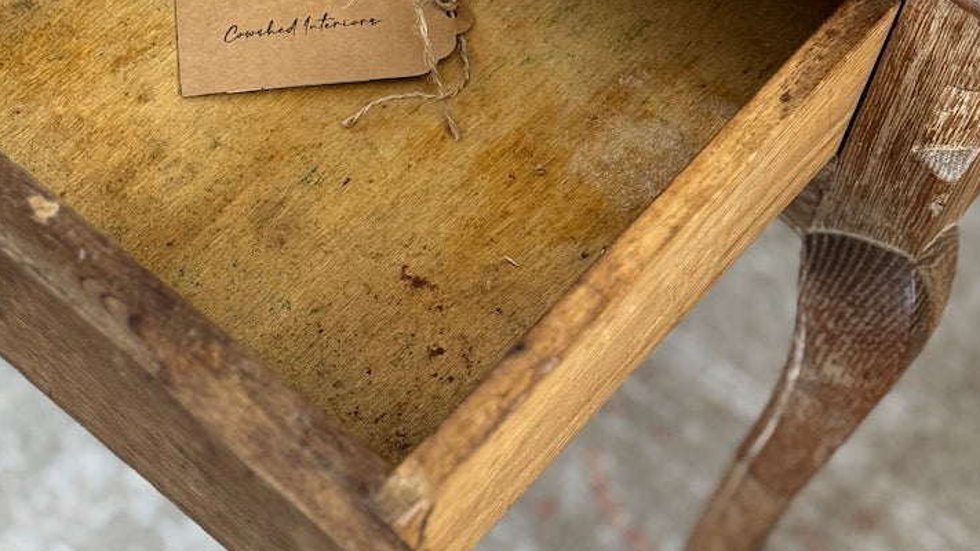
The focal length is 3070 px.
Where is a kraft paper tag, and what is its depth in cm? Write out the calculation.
Location: (305, 26)
Opposite edges: (178, 32), (469, 19)
Size in pixels = √((469 - 178)² + (32 - 19)²) = 291 px
Real size ≈ 9.0 cm
Depth = focal length × real size / size in pixels = 3070 × 9.0 / 291 = 94.9 cm
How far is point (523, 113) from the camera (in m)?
0.933
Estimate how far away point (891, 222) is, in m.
0.938
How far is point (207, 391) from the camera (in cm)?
78.8
